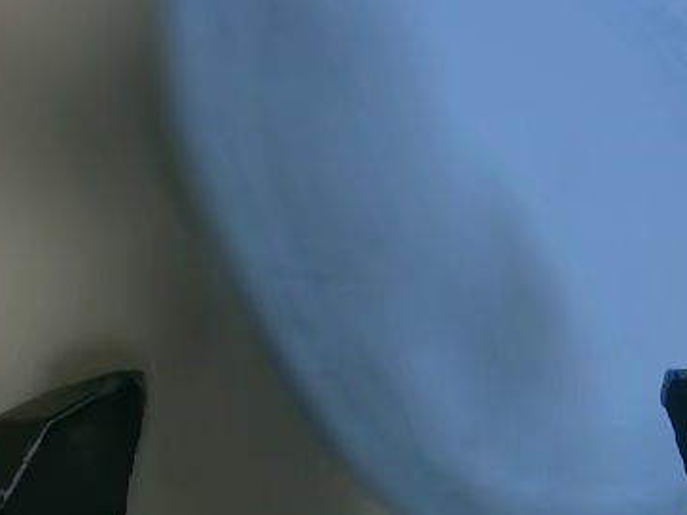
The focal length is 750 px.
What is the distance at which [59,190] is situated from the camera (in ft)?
0.318

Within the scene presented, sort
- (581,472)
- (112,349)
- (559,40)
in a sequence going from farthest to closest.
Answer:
(559,40)
(581,472)
(112,349)

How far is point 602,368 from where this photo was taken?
0.141 meters

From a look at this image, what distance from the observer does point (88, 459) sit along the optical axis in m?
0.078

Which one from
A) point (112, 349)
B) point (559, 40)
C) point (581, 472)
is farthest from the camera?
point (559, 40)

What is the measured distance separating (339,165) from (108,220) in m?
0.038

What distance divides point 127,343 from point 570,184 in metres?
0.097

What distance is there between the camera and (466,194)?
5.33 inches

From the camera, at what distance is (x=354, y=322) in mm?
112

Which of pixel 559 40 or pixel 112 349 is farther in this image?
pixel 559 40

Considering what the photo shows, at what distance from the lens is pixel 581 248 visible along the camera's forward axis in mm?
149

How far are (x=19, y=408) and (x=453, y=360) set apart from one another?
69 mm

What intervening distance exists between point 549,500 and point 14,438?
8.8cm

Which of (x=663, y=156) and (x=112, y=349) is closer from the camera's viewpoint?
(x=112, y=349)

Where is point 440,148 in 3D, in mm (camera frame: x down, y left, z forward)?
(-19, -17, 135)

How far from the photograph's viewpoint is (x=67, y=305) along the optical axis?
0.309ft

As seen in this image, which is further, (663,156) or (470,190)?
(663,156)

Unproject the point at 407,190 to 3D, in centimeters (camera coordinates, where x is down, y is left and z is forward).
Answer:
(-1.1, -1.1, 12.8)

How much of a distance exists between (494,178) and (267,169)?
4.9 centimetres

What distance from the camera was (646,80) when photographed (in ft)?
0.592

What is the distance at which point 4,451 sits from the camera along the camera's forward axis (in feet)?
0.226

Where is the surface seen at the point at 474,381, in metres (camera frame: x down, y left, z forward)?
(0.021, -0.022, 0.123)

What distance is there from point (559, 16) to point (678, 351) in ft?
0.252
